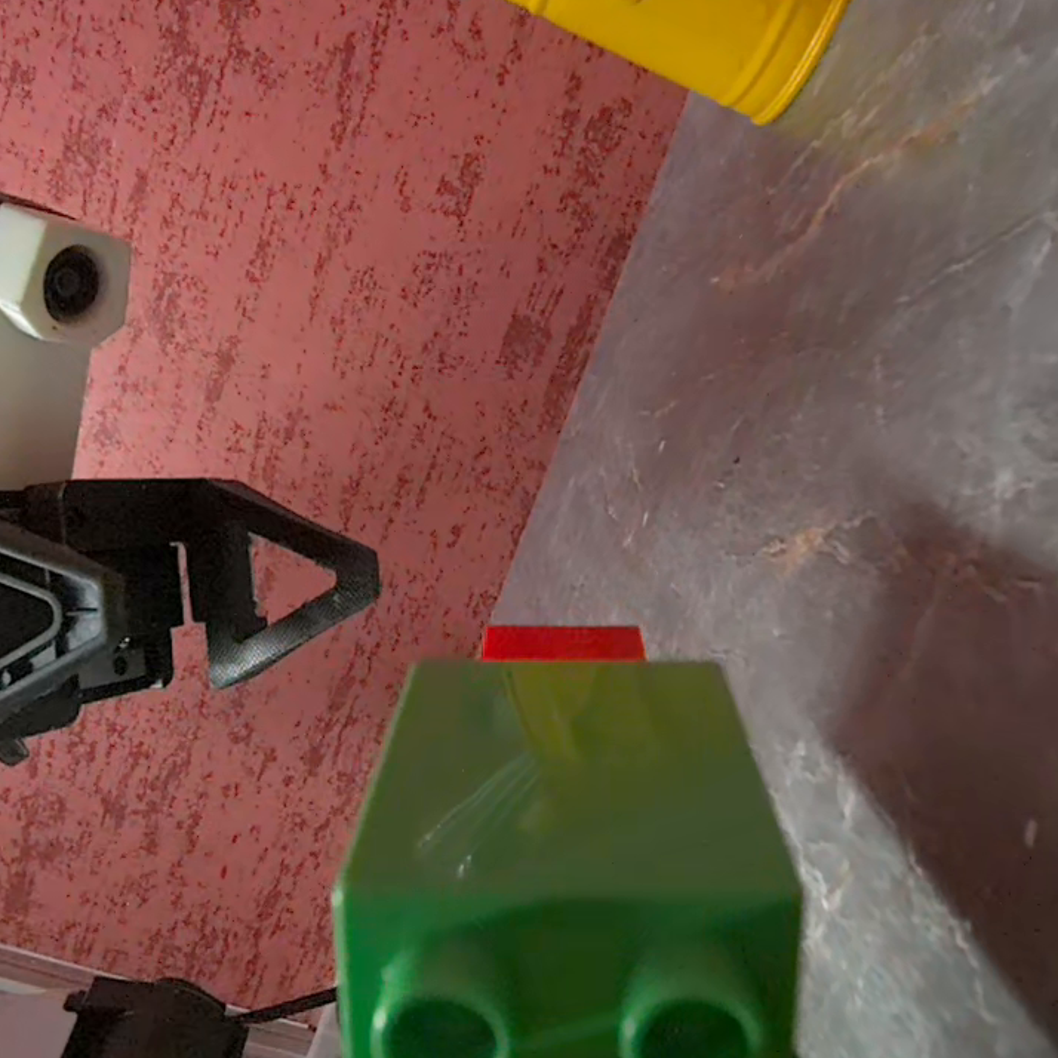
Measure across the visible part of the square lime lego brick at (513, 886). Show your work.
True span ≈ 3.2 cm
Endpoints: (337, 886), (799, 886)
Span in pixels = 799 - 337 = 462 px
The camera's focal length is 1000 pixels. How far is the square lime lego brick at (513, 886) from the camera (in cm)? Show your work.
Distance = focal length × true span / span in pixels = 1000 × 3.2 / 462 = 6.9 cm
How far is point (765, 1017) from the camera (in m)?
0.068
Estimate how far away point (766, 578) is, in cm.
25.8
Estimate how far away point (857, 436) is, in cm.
23.4
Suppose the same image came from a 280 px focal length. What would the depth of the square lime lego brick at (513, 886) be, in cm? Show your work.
Distance = focal length × true span / span in pixels = 280 × 3.2 / 462 = 1.9 cm
